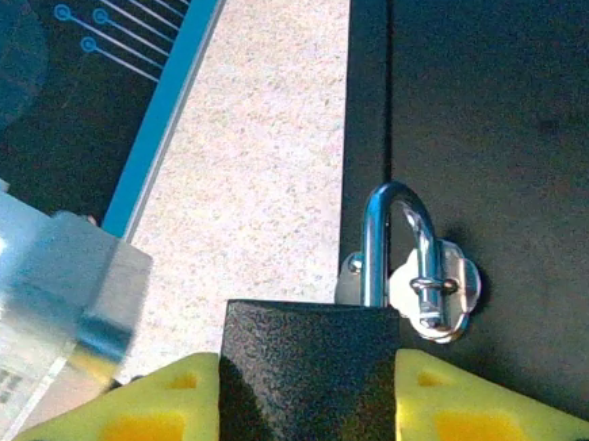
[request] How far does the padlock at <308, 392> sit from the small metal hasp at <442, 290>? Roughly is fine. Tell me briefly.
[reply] Approximately 56 millimetres.
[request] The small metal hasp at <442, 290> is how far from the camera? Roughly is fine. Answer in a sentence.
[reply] Its depth is about 128 millimetres.
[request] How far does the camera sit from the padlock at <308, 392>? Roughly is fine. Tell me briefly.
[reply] Estimated at 84 millimetres.
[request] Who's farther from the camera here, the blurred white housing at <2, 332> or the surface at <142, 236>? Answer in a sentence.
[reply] The surface at <142, 236> is the farther one.
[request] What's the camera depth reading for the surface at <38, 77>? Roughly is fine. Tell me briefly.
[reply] Estimated at 585 millimetres.
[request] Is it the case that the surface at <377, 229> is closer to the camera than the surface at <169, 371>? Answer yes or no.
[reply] No
